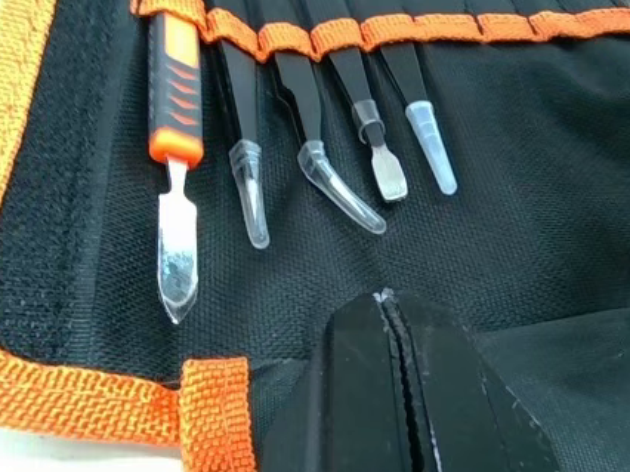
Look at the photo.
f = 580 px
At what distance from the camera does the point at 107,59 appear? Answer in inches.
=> approx. 5.1 in
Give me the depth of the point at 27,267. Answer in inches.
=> approx. 3.9 in
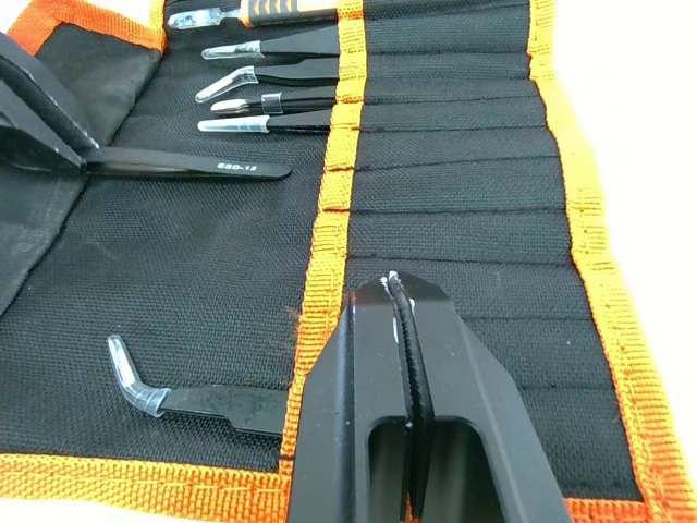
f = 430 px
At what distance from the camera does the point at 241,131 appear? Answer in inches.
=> approx. 6.1 in
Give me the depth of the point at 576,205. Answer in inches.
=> approx. 4.6 in
